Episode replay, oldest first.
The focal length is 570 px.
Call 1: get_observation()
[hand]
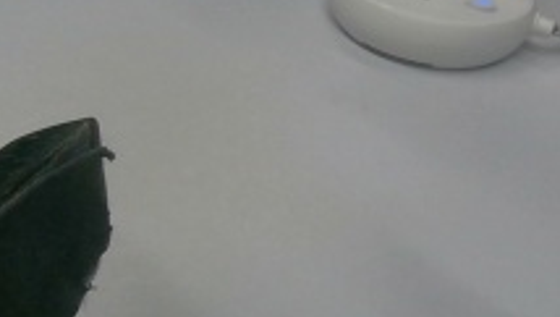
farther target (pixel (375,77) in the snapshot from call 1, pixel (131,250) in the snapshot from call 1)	pixel (375,77) in the snapshot from call 1
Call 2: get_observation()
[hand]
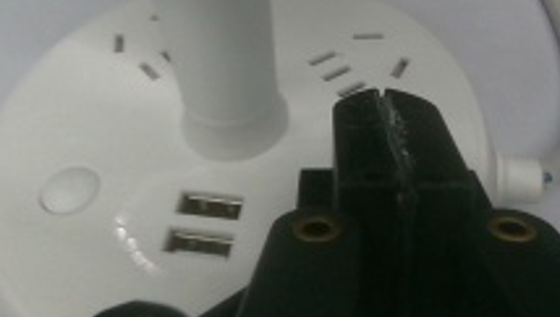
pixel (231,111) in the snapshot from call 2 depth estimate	11.5 cm
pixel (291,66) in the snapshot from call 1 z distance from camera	28.4 cm
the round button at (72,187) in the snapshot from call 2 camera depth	12.4 cm
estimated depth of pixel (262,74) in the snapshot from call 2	11.2 cm
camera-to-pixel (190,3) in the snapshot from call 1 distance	32.4 cm
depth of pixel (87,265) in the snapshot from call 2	11.3 cm
